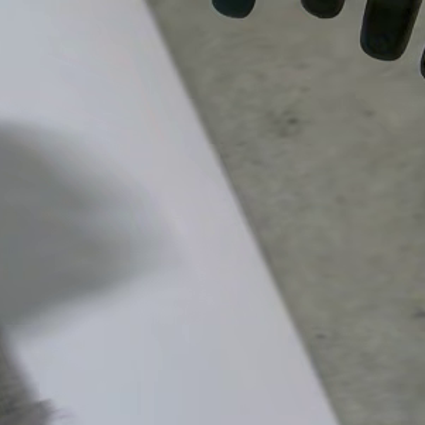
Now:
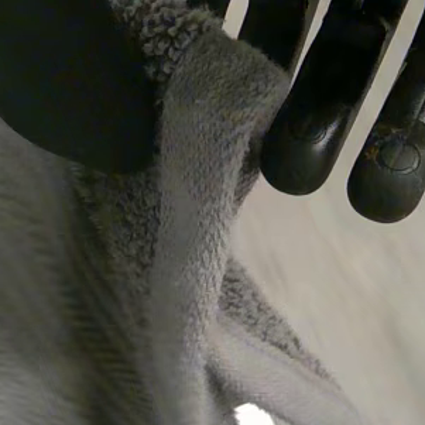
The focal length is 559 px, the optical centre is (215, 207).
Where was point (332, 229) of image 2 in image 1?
[355, 56]
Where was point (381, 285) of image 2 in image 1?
[415, 123]
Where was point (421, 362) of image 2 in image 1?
out of view
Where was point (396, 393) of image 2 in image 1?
out of view
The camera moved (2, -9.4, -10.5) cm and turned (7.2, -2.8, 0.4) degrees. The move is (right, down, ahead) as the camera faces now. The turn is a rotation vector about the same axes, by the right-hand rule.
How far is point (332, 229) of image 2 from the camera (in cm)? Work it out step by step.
In image 1: (355, 56)
Lens distortion: small
Corrected for the turn = (355, 56) rotated by (-7.2, 2.8, -0.4) degrees = (380, 127)
Disparity in y = 127 - 229 = -102 px
Pixels from centre = 127 - 207 = -80 px
Depth = (focal length * move down - pixels from centre * move ahead) / disparity = (559 * (-9.4) - (-80) * (-10.5)) / (-102) = (-5254.6 - 840) / (-102) = -6094.6 / (-102) = 59.8 cm
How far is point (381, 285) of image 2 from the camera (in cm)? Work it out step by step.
In image 1: (415, 123)
Lens distortion: small
Corrected for the turn = (415, 123) rotated by (-7.2, 2.8, -0.4) degrees = (444, 191)
Disparity in y = 191 - 285 = -94 px
Pixels from centre = 191 - 207 = -16 px
Depth = (focal length * move down - pixels from centre * move ahead) / disparity = (559 * (-9.4) - (-16) * (-10.5)) / (-94) = (-5254.6 - 168) / (-94) = -5422.6 / (-94) = 57.7 cm
